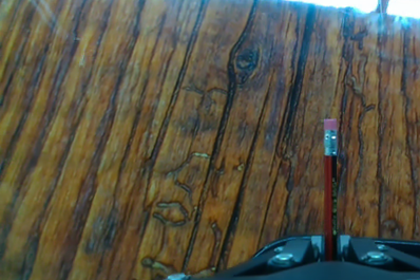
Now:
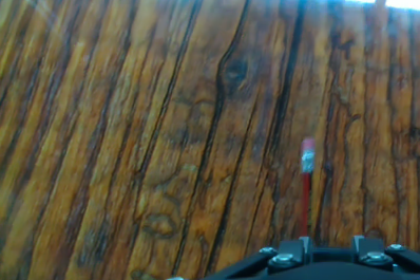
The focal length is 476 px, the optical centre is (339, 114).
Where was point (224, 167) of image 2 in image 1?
[236, 155]
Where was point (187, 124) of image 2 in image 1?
[198, 112]
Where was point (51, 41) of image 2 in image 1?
[58, 27]
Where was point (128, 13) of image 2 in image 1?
[138, 0]
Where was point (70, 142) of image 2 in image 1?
[78, 128]
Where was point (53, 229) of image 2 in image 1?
[59, 217]
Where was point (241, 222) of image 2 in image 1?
[253, 211]
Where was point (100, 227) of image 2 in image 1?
[109, 214]
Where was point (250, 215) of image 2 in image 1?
[263, 204]
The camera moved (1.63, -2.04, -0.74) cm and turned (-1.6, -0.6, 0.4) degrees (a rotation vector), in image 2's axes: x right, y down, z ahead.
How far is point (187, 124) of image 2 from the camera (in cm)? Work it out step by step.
Same point in image 1: (198, 112)
Lens distortion: small
Corrected for the turn = (198, 112) rotated by (1.6, 0.6, -0.4) degrees = (203, 100)
Shift in y = 100 − 124 = -24 px
Pixels from centre = 100 − 114 = -14 px
Depth = (focal length × move down − pixels from centre × move ahead) / shift = (476 × (-2.04) − (-14) × (-0.74)) / (-24) = (-971.04 − 10.36) / (-24) = -981.4 / (-24) = 40.9 cm
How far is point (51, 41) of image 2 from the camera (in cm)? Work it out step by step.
Same point in image 1: (58, 27)
Lens distortion: small
Corrected for the turn = (58, 27) rotated by (1.6, 0.6, -0.4) degrees = (63, 16)
Shift in y = 16 − 41 = -25 px
Pixels from centre = 16 − 114 = -98 px
Depth = (focal length × move down − pixels from centre × move ahead) / shift = (476 × (-2.04) − (-98) × (-0.74)) / (-25) = (-971.04 − 72.52) / (-25) = -1043.56 / (-25) = 41.7 cm
